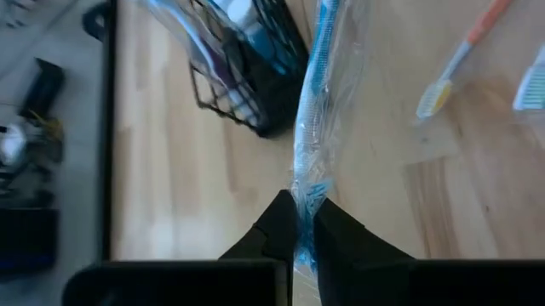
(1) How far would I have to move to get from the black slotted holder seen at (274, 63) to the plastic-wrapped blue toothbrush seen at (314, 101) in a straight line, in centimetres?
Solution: around 16.2 centimetres
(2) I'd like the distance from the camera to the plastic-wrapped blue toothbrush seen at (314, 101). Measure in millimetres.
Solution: around 120 millimetres
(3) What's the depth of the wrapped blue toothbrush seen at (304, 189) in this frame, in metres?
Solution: around 0.103 metres
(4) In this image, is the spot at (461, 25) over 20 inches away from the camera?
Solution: no
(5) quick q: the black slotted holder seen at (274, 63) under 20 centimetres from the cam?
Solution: no
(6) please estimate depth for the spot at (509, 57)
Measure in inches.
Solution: around 8.3 inches
